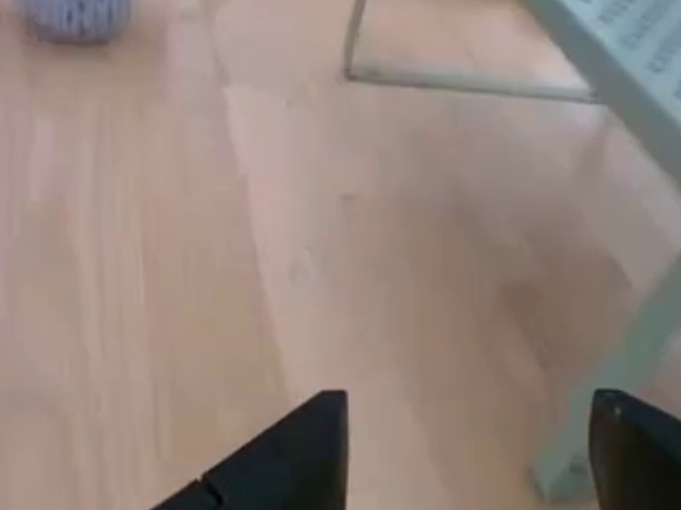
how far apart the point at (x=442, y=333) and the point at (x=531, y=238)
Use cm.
9.6 centimeters
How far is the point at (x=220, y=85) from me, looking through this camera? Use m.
0.421 meters
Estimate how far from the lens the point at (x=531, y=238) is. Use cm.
37.2 centimeters
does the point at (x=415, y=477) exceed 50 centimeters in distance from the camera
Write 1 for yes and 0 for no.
0
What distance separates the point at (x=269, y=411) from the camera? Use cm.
25.9 centimeters
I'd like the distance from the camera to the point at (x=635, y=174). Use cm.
45.1 centimeters
